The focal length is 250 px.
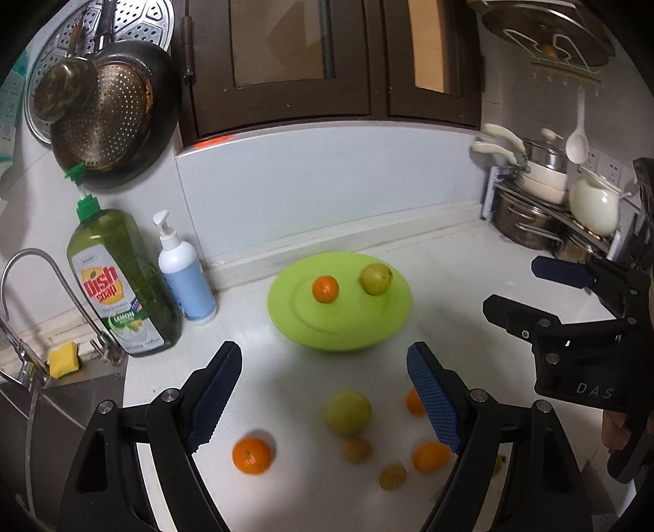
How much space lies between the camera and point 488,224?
0.605 m

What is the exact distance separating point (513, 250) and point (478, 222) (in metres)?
0.150

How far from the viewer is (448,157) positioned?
0.484 meters

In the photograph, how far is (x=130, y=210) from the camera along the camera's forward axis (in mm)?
299

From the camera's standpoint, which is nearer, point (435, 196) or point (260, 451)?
point (260, 451)

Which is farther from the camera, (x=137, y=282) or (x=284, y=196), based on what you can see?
(x=284, y=196)

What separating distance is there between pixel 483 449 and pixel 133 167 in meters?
0.425

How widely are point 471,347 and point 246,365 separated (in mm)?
312

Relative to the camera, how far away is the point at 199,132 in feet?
1.106

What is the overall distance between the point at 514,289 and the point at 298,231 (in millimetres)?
435

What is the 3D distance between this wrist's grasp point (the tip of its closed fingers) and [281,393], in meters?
0.184

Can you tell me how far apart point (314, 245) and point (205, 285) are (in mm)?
210

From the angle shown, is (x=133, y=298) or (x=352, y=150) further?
(x=352, y=150)

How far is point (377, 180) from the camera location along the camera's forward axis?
45.4 cm

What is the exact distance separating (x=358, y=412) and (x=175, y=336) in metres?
0.293

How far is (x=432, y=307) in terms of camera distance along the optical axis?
14.57 inches

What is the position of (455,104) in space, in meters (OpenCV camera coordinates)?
(0.343, -0.452, 0.474)

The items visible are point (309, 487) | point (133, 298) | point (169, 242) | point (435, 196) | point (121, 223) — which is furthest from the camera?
point (435, 196)

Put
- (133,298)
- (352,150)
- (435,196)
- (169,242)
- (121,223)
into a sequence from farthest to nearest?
(435,196), (352,150), (169,242), (133,298), (121,223)

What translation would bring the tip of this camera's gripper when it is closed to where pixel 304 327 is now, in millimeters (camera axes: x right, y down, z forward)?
(-26, 34, 210)

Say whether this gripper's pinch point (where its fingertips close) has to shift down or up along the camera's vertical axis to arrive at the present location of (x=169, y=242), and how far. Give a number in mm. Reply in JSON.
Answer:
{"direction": "up", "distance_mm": 82}

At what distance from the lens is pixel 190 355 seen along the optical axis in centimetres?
32.0

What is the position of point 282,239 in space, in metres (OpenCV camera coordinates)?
(-0.075, -0.069, 0.448)

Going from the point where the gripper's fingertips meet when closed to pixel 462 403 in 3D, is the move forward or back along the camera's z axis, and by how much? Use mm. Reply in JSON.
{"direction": "back", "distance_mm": 65}

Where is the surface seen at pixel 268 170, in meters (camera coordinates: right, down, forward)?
(-0.088, -0.170, 0.367)

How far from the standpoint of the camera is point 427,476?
0.178 m

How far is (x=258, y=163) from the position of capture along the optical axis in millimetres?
353
